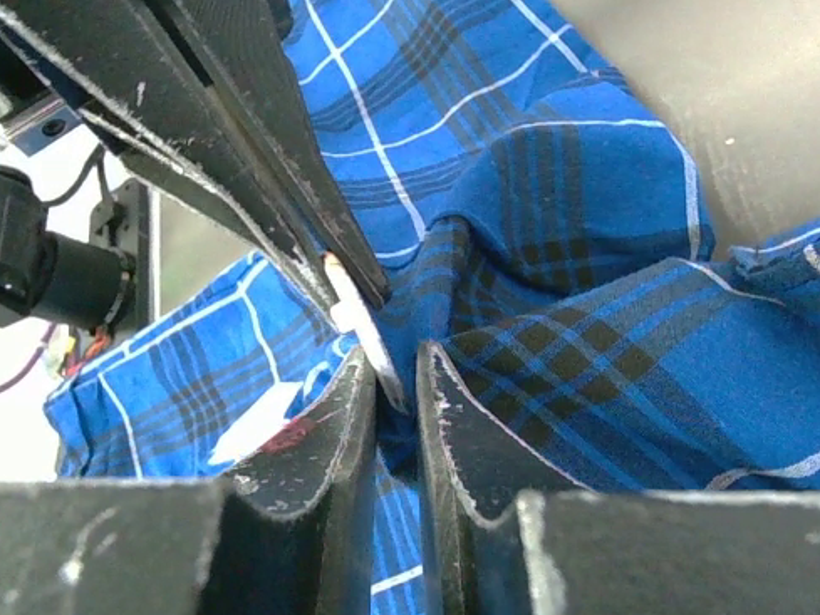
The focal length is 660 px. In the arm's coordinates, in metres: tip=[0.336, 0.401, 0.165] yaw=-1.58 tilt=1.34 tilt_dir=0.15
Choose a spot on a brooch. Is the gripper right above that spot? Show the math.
Brooch: at (359, 309)
Going straight down, the gripper lands at: (401, 356)
Gap right in the picture ≈ 0.001 m
Gap up in the picture ≈ 0.006 m
Picture right, in the arm's axes = (cos(yaw), sin(yaw)) = (cos(-1.58), sin(-1.58)) = (-0.009, -1.000)
Picture up, in the arm's axes = (-sin(yaw), cos(yaw)) = (1.000, -0.009)
Move = gap right · picture right + gap up · picture up = 0.001 · (-0.009, -1.000) + 0.006 · (1.000, -0.009) = (0.006, -0.001) m
Target = tip + move = (0.336, 0.401) + (0.006, -0.001) = (0.342, 0.400) m
Length of the move = √(0.006² + (-0.001)²) = 0.006 m
Lined up (within 0.02 m)? 0.006 < 0.02, so yes
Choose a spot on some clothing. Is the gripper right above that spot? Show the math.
Clothing: at (552, 346)
Going straight down, the gripper lands at: (401, 356)
Gap right in the picture ≈ 0.029 m
Gap up in the picture ≈ 0.002 m
Picture right, in the arm's axes = (cos(yaw), sin(yaw)) = (cos(-1.58), sin(-1.58)) = (-0.009, -1.000)
Picture up, in the arm's axes = (-sin(yaw), cos(yaw)) = (1.000, -0.009)
Move = gap right · picture right + gap up · picture up = 0.029 · (-0.009, -1.000) + 0.002 · (1.000, -0.009) = (0.002, -0.029) m
Target = tip + move = (0.336, 0.401) + (0.002, -0.029) = (0.338, 0.372) m
Length of the move = √(0.002² + (-0.029)²) = 0.029 m
Lined up (within 0.02 m)? 0.029 ≥ 0.02, so no
